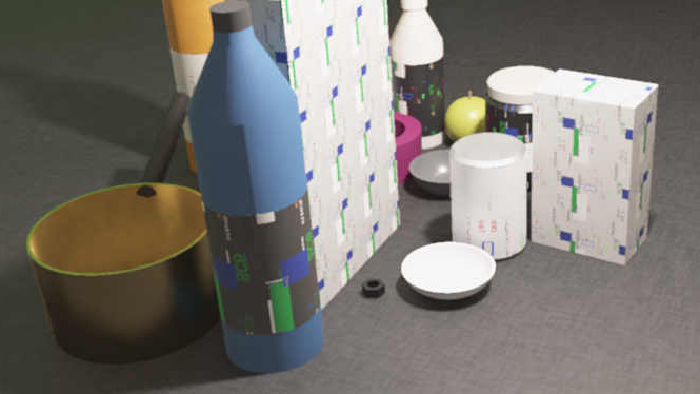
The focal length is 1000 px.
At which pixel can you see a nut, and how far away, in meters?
(374, 288), 0.950 meters

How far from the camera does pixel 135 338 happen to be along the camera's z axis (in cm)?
88.0

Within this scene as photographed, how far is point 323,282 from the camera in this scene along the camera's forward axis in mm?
936

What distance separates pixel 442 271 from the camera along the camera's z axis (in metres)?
0.978

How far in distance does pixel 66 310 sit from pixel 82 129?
55.0cm

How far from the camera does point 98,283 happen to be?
0.849 m

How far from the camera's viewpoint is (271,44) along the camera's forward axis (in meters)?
0.820

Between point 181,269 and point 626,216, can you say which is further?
point 626,216

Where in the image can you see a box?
[337,93]

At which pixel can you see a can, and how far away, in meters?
(490, 193), 0.955 meters

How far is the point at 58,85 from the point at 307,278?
839mm

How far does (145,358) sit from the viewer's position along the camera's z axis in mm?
892

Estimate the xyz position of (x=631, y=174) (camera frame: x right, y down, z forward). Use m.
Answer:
(0.259, -0.021, 0.925)

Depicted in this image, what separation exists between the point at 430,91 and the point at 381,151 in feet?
0.745

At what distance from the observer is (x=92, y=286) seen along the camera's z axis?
33.51 inches

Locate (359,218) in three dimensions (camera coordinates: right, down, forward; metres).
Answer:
(0.009, 0.021, 0.983)

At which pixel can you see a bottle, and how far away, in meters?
(418,69), 1.190 meters

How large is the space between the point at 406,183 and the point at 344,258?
216 millimetres

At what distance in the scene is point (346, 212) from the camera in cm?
95.6
